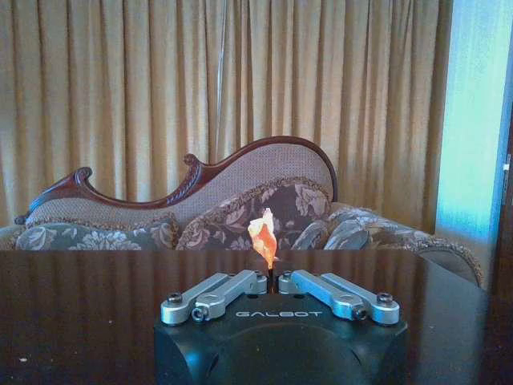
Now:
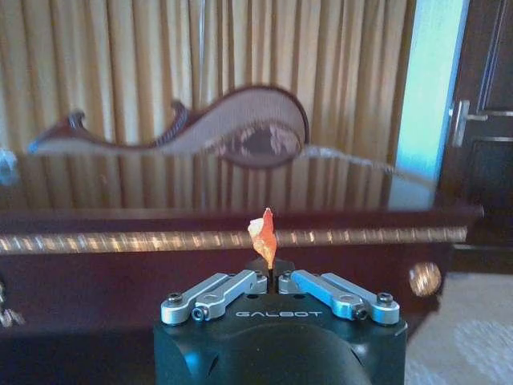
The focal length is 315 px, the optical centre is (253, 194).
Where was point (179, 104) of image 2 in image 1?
[193, 159]
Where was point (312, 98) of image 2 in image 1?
[337, 150]
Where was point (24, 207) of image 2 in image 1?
out of view
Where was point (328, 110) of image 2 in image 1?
[354, 162]
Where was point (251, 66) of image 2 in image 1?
[271, 116]
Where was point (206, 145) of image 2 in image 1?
[222, 205]
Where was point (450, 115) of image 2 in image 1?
[506, 169]
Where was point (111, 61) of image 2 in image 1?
[125, 114]
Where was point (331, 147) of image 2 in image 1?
[359, 203]
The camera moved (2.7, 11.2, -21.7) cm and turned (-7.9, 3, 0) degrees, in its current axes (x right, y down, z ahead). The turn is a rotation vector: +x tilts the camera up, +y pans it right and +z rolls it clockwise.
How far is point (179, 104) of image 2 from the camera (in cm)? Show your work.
Match in image 1: (193, 159)
Lens distortion: small
Corrected for the turn = (193, 159) rotated by (7.9, -3, 0) degrees = (174, 113)
Shift in y = 113 − 104 = 9 px, too small to triangulate
Depth by eye ≈ 186.2 cm
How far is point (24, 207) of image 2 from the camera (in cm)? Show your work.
Match in image 1: out of view, so can't triangulate
Depth by eye ≈ 34.9 cm
